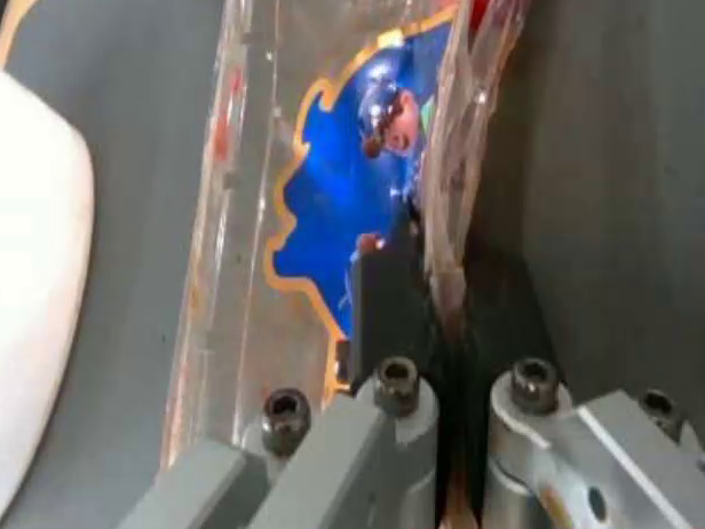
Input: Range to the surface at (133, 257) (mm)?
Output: 245
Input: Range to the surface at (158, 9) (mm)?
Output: 290
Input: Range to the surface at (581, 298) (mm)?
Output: 112
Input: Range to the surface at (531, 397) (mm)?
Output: 91
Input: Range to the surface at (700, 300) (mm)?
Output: 97
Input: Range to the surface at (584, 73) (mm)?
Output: 122
